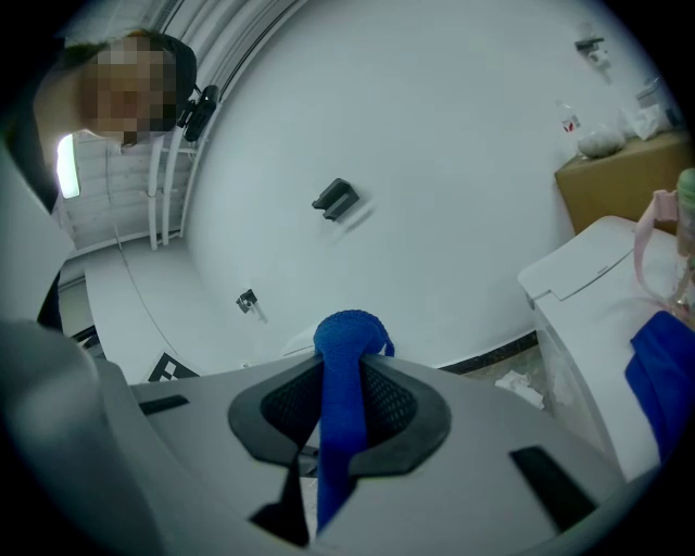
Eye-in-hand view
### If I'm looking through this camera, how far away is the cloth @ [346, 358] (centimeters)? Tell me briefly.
The cloth @ [346, 358] has a depth from the camera of 9.5 centimeters.

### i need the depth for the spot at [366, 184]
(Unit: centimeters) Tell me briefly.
The spot at [366, 184] is at a depth of 64.4 centimeters.

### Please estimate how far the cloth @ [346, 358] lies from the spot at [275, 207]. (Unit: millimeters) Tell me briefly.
The segment joining the cloth @ [346, 358] and the spot at [275, 207] has a length of 1012 millimeters.

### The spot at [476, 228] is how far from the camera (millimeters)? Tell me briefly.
The spot at [476, 228] sits 510 millimeters from the camera.

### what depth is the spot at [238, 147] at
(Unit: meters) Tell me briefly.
The range from the camera to the spot at [238, 147] is 0.900 meters.

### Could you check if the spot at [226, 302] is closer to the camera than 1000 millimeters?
no

